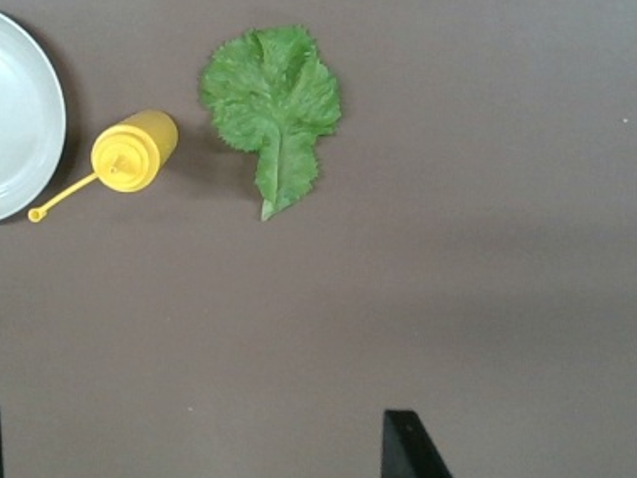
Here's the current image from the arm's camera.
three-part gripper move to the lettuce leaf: Right: 0.038m; up: 0.096m; forward: 0.415m
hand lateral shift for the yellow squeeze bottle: Left: 0.061m
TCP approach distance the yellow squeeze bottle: 0.282m
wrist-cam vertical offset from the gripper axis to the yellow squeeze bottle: Up: 0.052m
